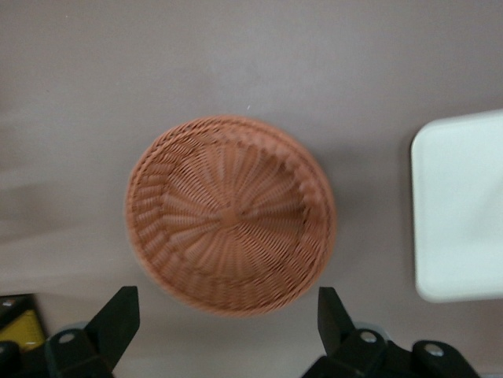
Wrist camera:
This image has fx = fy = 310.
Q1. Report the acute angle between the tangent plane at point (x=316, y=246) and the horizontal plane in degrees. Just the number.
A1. 58

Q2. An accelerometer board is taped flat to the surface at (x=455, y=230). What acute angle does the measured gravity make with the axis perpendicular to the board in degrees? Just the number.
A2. 0

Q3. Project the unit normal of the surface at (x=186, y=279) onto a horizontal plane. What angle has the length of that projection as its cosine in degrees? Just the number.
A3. 32

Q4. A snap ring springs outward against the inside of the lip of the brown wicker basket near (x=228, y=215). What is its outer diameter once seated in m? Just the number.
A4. 0.27

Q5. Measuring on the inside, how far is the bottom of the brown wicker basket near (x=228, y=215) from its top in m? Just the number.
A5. 0.05

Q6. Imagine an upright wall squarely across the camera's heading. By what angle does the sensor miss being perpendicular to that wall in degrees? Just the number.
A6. 16

